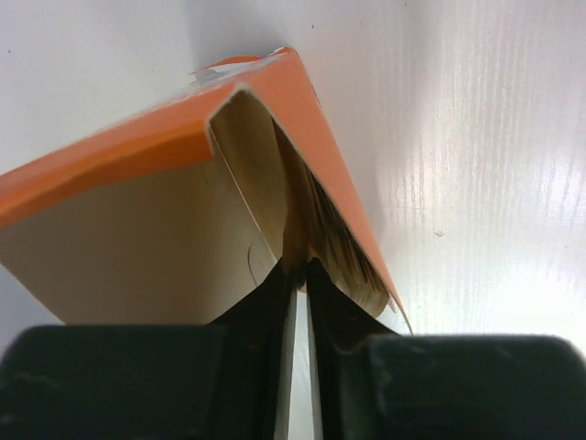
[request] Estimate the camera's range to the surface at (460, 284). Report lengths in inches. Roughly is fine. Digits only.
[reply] 8
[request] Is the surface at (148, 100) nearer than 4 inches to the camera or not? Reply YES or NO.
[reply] NO
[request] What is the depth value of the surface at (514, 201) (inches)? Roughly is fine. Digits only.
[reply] 7
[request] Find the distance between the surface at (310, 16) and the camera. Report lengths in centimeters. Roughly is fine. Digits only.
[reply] 15
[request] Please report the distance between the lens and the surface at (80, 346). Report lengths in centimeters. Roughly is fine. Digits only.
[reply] 3
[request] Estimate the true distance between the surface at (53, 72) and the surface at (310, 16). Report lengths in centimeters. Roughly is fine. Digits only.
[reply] 14
